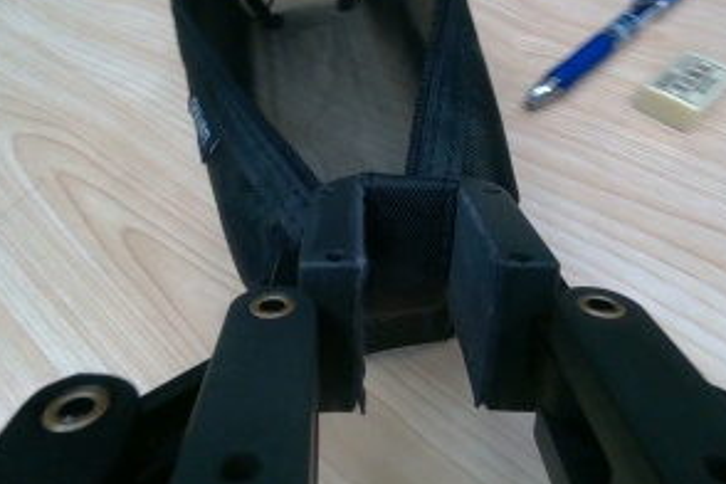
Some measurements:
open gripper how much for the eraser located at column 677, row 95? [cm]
2.2

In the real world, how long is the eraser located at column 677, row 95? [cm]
3.3

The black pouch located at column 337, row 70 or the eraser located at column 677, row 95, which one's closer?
eraser

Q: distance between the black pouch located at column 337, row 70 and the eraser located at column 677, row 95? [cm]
14.1

